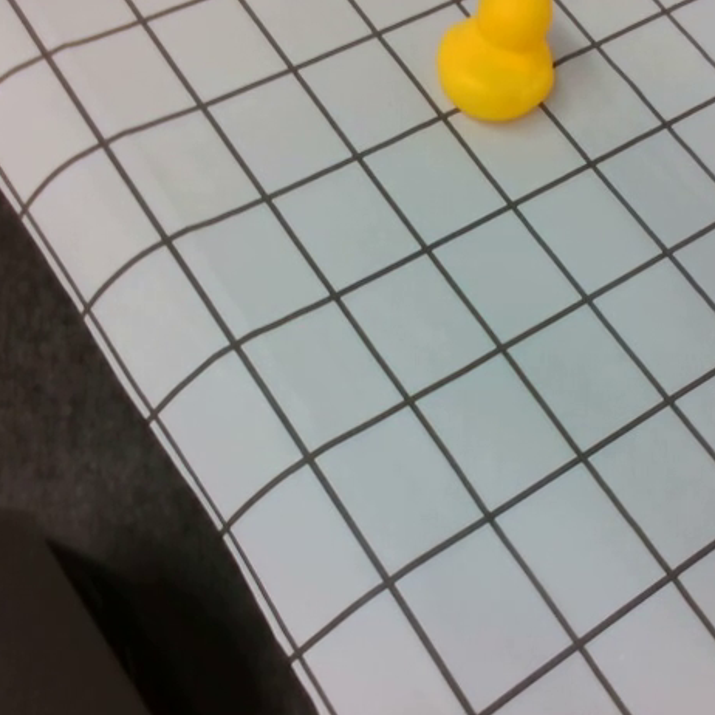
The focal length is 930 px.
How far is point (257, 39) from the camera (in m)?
0.379
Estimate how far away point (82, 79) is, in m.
0.360
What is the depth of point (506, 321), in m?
0.339
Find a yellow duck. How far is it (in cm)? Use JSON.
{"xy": [499, 56], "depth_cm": 35.8}
